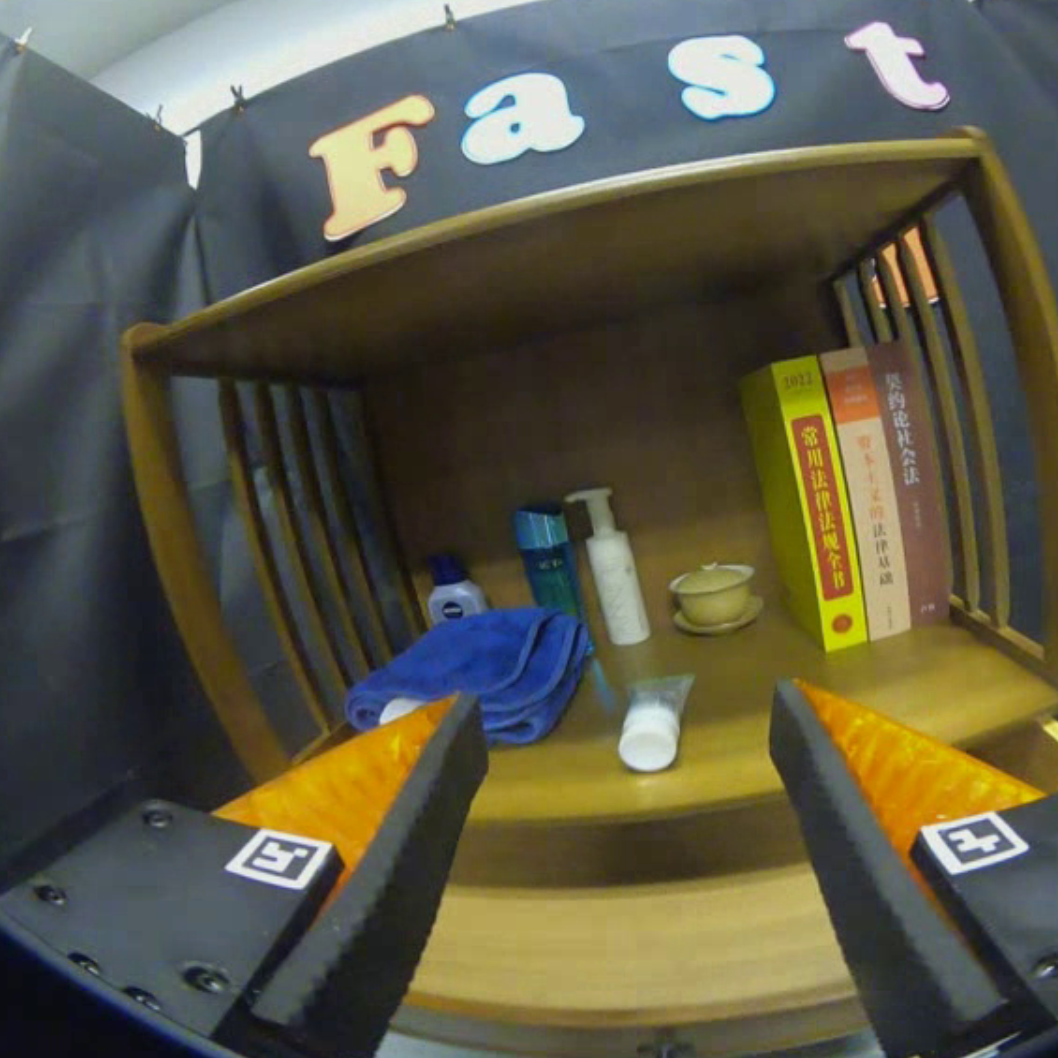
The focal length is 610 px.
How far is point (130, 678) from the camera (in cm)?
68.8
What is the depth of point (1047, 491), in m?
0.303
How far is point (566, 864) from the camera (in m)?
0.425
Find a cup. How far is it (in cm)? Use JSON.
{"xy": [714, 592], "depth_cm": 56.0}
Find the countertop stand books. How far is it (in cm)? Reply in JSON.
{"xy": [847, 493], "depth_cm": 46.1}
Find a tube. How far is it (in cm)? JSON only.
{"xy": [652, 725], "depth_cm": 36.1}
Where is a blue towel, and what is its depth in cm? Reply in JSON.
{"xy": [476, 665], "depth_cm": 44.9}
